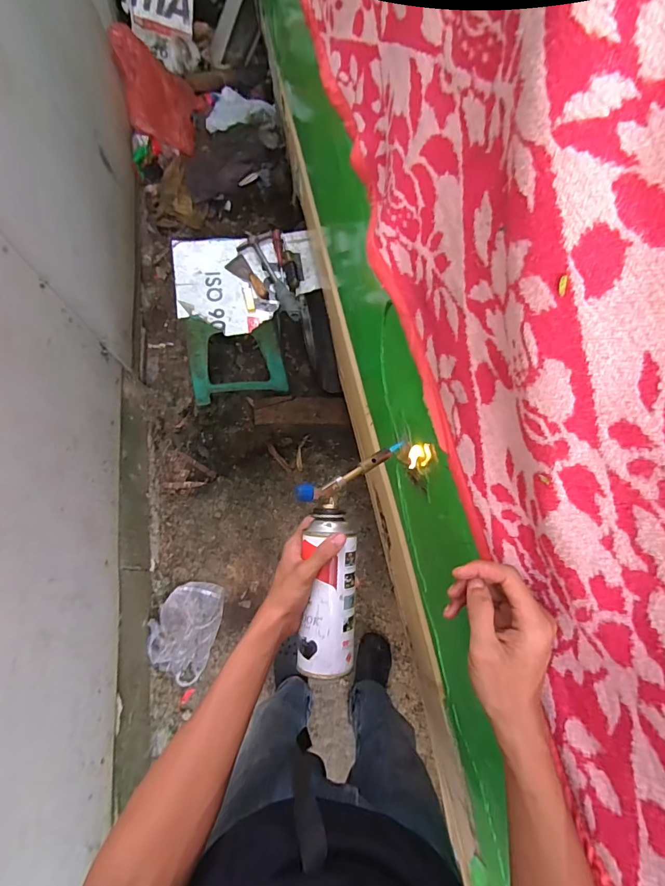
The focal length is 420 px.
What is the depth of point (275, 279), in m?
1.05
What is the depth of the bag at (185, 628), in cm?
125.4
